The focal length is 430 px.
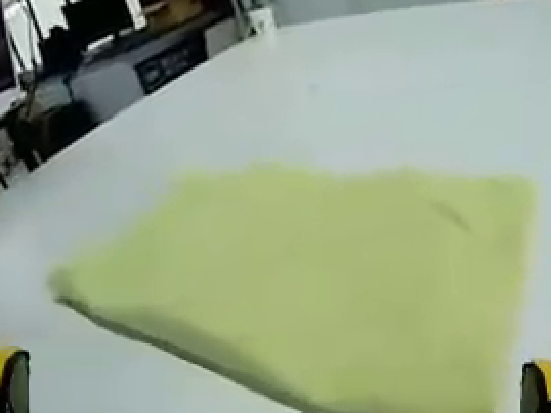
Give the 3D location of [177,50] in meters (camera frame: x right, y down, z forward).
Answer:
(-0.578, -0.919, 2.396)

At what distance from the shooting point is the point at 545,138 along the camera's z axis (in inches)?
14.11

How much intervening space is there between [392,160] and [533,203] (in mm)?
151

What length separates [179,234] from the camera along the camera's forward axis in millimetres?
399

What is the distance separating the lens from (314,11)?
2.593 meters

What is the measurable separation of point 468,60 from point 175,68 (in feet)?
6.919

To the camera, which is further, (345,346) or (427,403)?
(345,346)

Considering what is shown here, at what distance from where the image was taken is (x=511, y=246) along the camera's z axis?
26.3cm

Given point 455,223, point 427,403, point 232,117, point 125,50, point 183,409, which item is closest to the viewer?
point 427,403

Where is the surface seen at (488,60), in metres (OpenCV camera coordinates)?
(0.320, -0.211, 0.565)

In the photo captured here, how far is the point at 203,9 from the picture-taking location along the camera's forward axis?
8.411ft

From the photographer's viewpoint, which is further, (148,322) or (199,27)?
(199,27)

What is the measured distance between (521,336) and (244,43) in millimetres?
1140

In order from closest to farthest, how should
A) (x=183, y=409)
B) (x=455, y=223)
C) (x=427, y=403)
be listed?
1. (x=427, y=403)
2. (x=183, y=409)
3. (x=455, y=223)

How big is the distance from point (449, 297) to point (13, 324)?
37.1 cm

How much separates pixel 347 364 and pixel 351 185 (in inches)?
7.68

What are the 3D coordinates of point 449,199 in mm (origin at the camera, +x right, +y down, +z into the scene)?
(138, -4, 326)

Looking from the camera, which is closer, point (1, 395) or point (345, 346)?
point (1, 395)

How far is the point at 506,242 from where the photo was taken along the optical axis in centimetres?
26.7

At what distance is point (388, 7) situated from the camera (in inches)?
100.44

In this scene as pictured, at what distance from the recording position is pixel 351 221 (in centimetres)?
34.1

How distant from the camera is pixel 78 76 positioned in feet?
7.854

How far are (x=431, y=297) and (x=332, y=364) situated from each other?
0.073 metres
